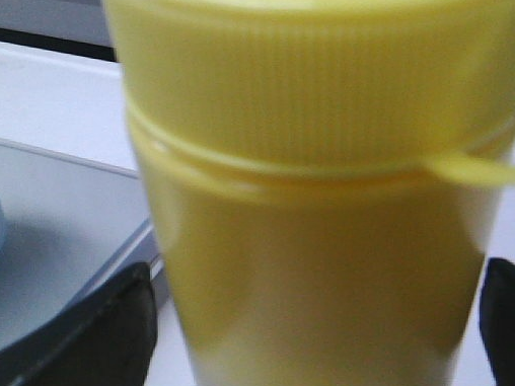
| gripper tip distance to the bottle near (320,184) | 5.4 centimetres |
